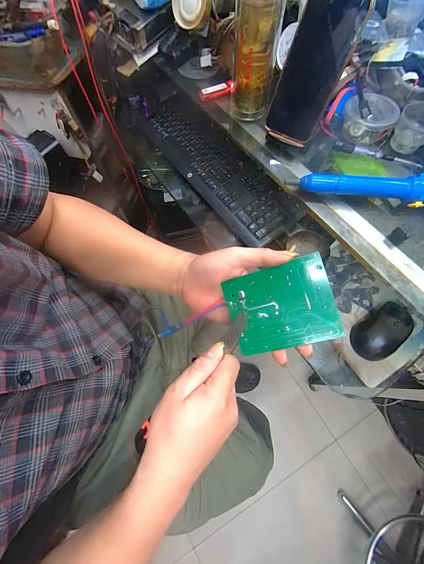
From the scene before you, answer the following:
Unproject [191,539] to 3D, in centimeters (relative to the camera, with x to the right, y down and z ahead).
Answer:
(-7.5, 94.3, 91.3)

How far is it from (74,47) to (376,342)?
857 mm

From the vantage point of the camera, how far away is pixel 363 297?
452 mm

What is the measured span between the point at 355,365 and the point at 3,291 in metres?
0.48

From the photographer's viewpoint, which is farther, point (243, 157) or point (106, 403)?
point (243, 157)

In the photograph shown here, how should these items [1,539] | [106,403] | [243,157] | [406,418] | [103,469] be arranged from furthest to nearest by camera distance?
[406,418], [243,157], [103,469], [106,403], [1,539]

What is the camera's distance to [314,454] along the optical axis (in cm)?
99.4

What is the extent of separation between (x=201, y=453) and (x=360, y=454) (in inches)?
43.54

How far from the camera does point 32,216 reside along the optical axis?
0.28 metres

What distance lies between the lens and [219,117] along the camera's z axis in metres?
0.46

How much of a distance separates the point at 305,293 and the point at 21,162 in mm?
323

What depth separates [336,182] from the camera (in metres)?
0.36

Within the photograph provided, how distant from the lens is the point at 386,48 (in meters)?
0.41

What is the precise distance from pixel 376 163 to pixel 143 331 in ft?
1.65

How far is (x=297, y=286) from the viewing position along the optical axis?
27.2cm

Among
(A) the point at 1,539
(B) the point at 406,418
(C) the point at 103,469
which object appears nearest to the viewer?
(A) the point at 1,539

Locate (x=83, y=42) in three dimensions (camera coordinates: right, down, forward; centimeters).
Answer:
(-28.0, -52.4, 54.6)

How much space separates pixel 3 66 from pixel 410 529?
180.0 cm

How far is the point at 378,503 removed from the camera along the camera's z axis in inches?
37.43

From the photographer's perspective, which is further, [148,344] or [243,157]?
[243,157]

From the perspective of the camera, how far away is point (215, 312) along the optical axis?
1.046 feet

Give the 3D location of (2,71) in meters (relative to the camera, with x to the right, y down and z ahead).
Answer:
(-0.421, -0.424, 0.503)

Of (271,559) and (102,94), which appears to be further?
(271,559)
